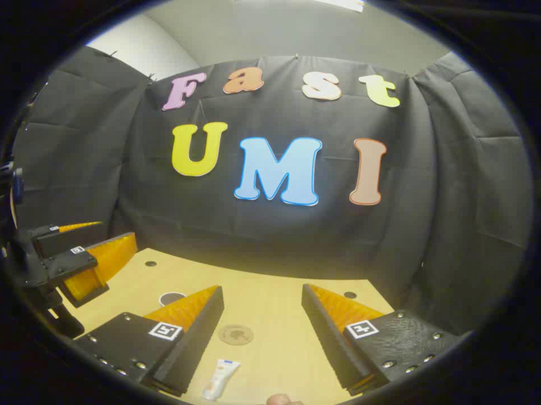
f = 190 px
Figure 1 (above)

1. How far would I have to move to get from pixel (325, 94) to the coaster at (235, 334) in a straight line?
104.2 cm.
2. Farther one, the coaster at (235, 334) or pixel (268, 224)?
Pixel (268, 224).
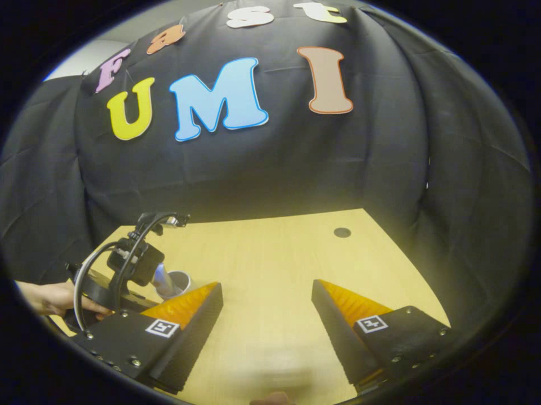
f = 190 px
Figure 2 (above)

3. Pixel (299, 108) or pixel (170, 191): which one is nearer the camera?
Pixel (299, 108).
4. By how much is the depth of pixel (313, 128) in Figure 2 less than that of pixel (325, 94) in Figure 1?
10.8 cm.
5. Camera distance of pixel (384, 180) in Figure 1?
62.7 cm.
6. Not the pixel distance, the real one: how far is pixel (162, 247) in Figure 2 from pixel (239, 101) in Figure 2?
62.9 cm.
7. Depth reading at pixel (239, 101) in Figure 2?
50.6 cm.
